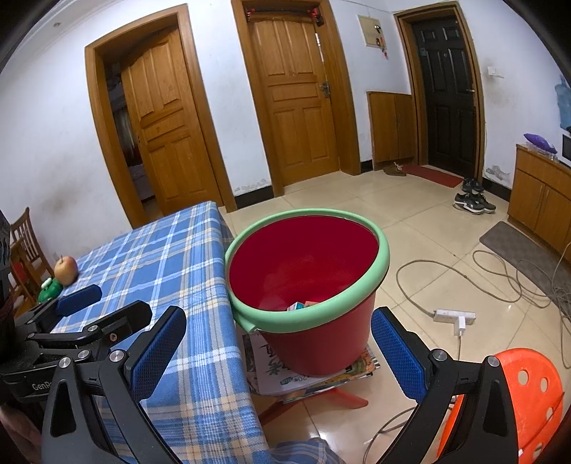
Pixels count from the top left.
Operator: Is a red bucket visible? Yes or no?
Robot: yes
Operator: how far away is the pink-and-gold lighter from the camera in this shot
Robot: I don't see the pink-and-gold lighter anywhere in the frame.
